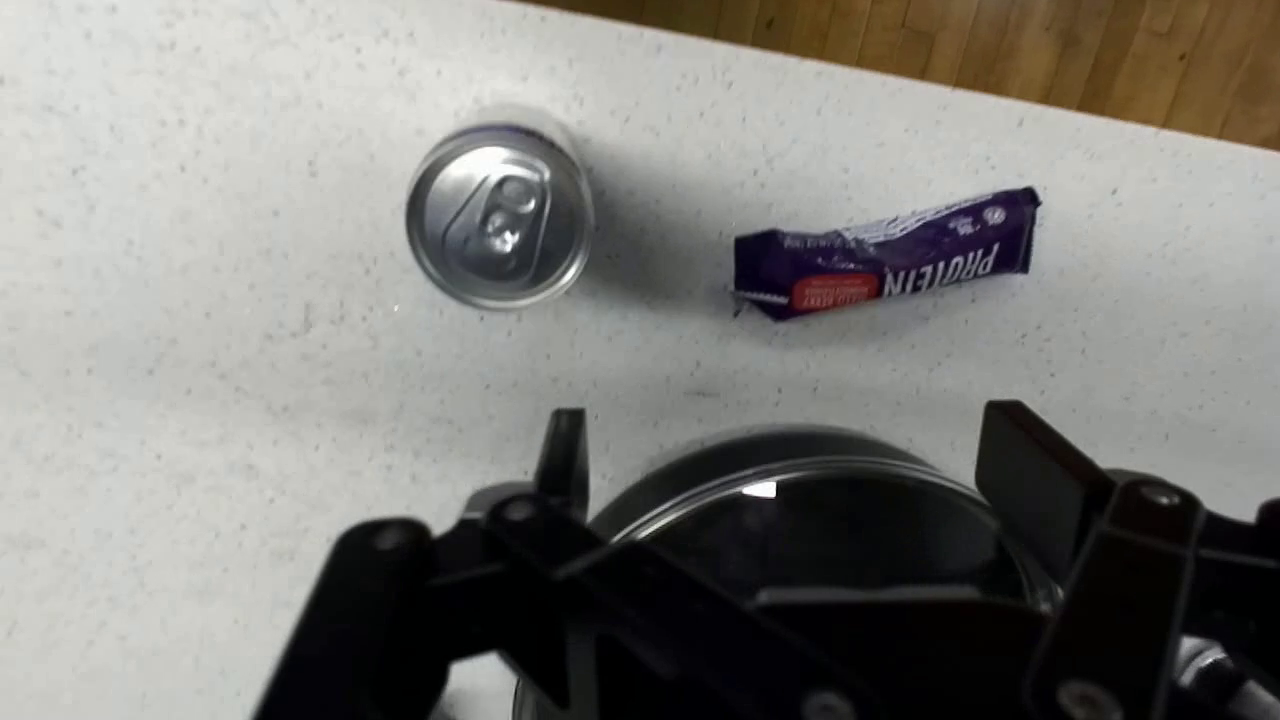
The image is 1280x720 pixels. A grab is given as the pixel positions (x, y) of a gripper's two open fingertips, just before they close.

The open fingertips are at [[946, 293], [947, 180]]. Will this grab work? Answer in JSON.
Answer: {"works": true}

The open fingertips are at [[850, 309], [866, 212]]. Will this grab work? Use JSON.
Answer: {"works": true}

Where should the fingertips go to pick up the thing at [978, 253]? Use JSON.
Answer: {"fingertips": [[873, 207], [876, 305]]}

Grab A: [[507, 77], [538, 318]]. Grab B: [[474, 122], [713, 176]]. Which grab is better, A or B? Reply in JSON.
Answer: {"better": "A", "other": "finger_hits_object"}

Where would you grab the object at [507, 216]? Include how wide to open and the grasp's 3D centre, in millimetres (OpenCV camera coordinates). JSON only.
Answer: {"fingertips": [[381, 182], [619, 228]], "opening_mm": 78, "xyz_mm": [-47, -48, 240]}

